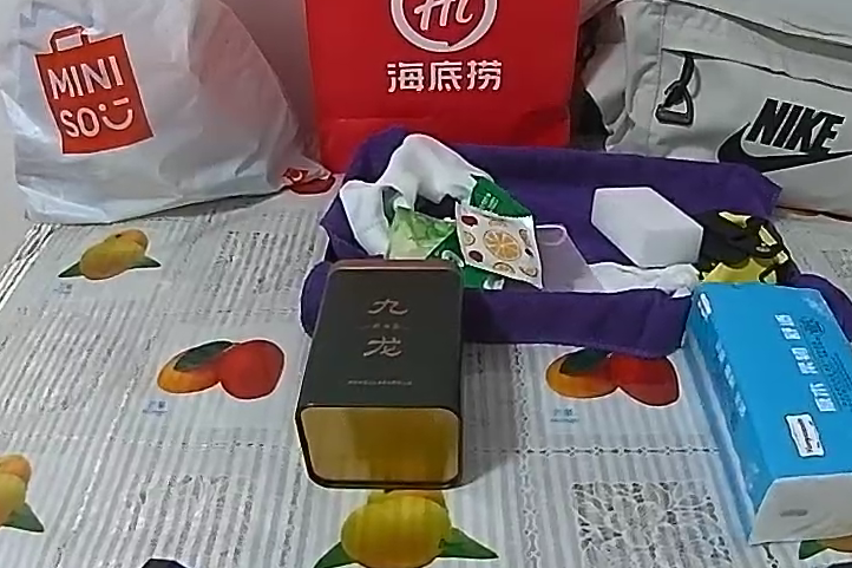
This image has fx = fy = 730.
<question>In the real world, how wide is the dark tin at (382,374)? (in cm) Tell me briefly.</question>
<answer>The dark tin at (382,374) is roughly 7.8 cm across.</answer>
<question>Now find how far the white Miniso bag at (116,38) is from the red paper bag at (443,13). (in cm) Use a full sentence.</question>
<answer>The actual distance between the red paper bag at (443,13) and the white Miniso bag at (116,38) is close to 26.0 cm.</answer>
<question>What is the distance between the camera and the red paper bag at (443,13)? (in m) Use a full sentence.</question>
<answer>The z-distance from the camera to the red paper bag at (443,13) is 0.542 m.</answer>
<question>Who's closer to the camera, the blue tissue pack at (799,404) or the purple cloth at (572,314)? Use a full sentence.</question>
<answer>Of the blue tissue pack at (799,404) and the purple cloth at (572,314), the camera is closer to the blue tissue pack.</answer>
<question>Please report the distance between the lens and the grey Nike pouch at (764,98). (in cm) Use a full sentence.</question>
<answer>The camera sees the grey Nike pouch at (764,98) at a depth of 57.6 cm.</answer>
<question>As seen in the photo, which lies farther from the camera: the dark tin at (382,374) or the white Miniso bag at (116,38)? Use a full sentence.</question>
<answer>Comparing the white Miniso bag at (116,38) and the dark tin at (382,374), the more distant object is the white Miniso bag.</answer>
